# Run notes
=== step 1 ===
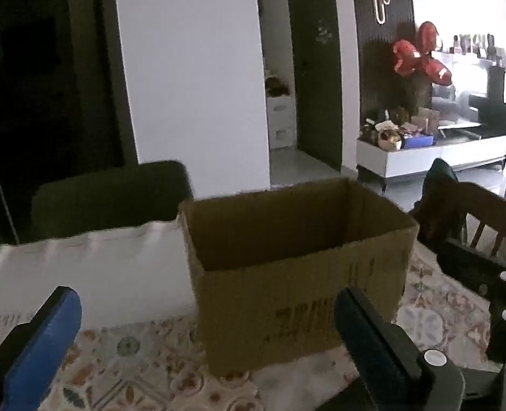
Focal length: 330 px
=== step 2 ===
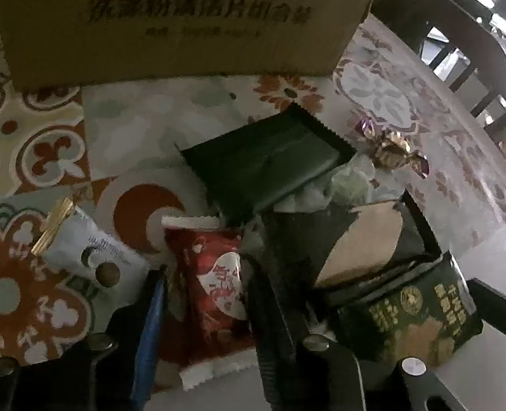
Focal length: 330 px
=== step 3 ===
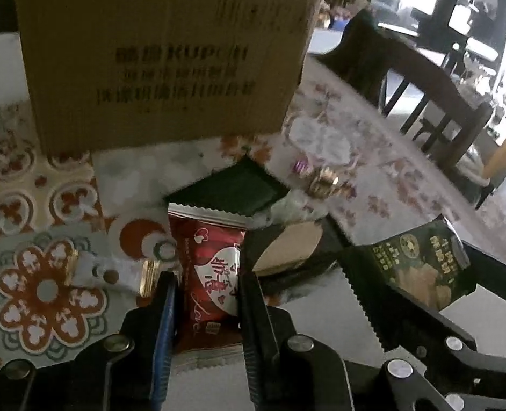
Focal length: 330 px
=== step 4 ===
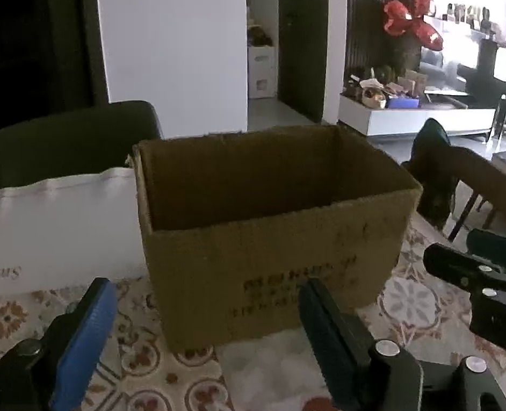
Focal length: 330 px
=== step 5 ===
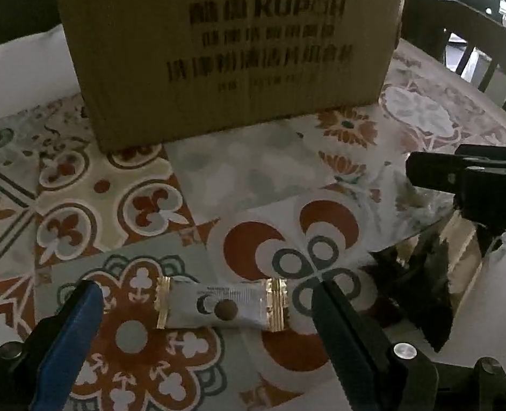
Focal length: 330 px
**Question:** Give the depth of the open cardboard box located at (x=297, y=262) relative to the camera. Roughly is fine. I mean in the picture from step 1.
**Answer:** about 0.3 metres

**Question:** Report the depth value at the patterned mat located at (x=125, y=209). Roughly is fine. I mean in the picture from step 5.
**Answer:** about 0.2 metres

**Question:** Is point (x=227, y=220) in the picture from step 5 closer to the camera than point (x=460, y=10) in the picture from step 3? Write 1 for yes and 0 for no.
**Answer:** 1

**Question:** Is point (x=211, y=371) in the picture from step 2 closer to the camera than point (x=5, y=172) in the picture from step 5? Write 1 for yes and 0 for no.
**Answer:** 1

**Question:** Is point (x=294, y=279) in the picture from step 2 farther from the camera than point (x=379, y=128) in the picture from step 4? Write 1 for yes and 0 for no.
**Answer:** 0

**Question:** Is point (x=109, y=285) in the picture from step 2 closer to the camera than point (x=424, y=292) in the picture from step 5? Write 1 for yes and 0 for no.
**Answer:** 1

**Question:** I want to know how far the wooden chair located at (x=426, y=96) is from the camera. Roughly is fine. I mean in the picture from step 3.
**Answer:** about 0.5 metres

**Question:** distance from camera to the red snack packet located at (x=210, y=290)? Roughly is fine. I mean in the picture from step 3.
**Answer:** about 0.1 metres

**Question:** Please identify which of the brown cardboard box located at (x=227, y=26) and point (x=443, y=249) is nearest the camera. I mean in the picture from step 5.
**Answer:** point (x=443, y=249)

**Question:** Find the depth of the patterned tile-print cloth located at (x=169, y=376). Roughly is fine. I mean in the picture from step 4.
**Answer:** about 0.3 metres

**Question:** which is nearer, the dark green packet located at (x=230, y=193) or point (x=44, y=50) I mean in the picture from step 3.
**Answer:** point (x=44, y=50)

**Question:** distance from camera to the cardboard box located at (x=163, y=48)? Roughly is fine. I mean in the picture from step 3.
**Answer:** about 0.2 metres

